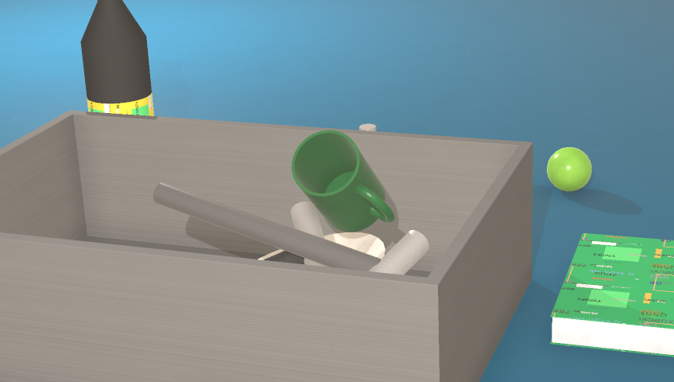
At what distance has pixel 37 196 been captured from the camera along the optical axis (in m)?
1.609

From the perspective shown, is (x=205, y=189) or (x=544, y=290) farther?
(x=205, y=189)

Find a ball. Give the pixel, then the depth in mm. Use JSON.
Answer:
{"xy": [569, 169], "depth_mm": 1780}

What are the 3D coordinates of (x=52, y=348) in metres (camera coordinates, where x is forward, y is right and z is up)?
(1.309, -0.282, -0.157)

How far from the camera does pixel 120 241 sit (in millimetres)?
1706

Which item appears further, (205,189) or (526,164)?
(205,189)

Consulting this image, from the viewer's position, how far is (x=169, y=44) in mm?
2711

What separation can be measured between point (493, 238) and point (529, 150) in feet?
0.581

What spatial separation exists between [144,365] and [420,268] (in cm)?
42.3

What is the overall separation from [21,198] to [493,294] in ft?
1.935

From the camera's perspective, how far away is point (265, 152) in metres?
1.596

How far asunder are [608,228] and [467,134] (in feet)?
1.416

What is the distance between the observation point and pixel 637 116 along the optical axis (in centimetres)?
212.0

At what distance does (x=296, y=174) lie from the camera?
1.350 metres

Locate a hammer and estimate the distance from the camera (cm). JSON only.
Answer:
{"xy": [292, 236], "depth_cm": 131.5}

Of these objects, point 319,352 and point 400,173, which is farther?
point 400,173

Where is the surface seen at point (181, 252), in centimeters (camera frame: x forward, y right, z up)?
(123.0, -14.5, -5.8)

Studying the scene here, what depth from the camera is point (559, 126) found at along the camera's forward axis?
2091 millimetres

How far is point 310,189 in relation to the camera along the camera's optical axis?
1.396 m
